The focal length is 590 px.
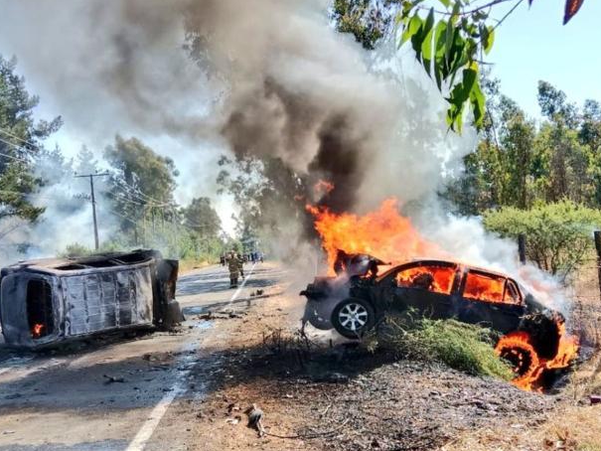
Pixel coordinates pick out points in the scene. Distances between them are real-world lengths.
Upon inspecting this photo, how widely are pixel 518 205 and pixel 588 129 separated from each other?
30.7 metres

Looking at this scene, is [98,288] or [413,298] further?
[98,288]

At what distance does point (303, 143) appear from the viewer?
17.5 m

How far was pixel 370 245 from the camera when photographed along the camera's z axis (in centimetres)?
1356

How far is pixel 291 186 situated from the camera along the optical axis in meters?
19.4

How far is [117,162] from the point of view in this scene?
74.4 m

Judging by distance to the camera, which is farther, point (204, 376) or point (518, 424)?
point (204, 376)

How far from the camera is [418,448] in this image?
5.07 metres

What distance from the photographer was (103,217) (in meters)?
67.5

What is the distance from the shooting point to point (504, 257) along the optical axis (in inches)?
583

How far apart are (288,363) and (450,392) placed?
274 cm

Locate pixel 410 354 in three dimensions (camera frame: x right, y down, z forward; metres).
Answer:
(1.50, 1.76, 8.07)

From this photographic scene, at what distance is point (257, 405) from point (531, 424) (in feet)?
9.52

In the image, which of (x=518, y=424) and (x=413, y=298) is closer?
(x=518, y=424)

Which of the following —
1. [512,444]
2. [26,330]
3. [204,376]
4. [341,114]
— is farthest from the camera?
[341,114]

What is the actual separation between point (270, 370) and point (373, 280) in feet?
7.67

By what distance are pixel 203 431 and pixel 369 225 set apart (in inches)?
389

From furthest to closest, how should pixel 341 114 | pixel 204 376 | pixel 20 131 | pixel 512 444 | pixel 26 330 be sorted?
pixel 20 131 > pixel 341 114 > pixel 26 330 > pixel 204 376 > pixel 512 444

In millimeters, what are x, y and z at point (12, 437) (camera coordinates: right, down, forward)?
(-2904, 2139, 5742)

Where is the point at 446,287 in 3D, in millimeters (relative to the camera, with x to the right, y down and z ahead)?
(2289, 977, 9333)

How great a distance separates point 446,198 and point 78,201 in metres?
45.9

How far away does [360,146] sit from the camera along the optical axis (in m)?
17.2

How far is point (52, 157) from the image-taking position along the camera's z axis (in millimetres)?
44967
